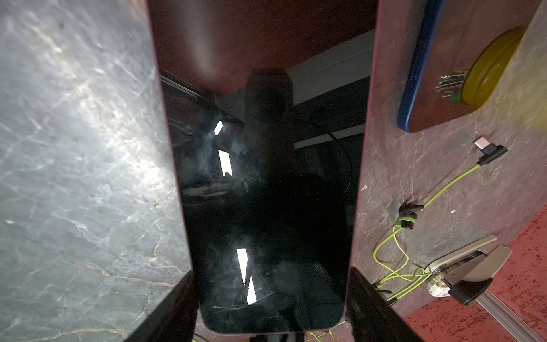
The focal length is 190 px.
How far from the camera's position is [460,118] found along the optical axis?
149 millimetres

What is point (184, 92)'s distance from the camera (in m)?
0.065

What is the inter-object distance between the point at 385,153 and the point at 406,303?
1.577 feet

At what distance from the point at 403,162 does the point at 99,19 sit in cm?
19.2

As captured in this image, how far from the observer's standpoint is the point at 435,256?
1.053 ft

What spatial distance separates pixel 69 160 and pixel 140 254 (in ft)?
0.212

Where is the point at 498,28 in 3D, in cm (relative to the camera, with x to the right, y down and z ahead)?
(12.2, -7.2, 10.3)

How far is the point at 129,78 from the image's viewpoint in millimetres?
72

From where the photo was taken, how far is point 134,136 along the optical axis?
3.27 inches

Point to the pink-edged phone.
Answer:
(260, 177)

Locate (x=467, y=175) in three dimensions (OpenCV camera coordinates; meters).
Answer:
(0.208, 0.005, 0.203)

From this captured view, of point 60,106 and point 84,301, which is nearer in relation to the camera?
point 60,106

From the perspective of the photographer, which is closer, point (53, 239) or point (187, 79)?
point (187, 79)

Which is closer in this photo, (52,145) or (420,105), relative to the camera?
(52,145)

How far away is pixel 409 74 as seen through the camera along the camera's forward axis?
0.111m

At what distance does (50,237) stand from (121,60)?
91 millimetres

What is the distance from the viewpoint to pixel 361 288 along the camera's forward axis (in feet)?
0.257

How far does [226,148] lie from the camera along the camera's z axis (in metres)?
0.071
